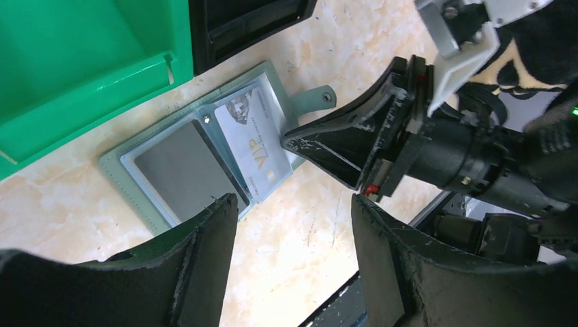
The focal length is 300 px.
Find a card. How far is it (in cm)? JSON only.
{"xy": [243, 116], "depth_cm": 24.2}
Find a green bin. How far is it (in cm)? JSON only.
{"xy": [95, 54], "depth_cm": 18.2}
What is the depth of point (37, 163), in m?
0.173
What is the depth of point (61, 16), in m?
0.171
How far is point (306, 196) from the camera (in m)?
0.312
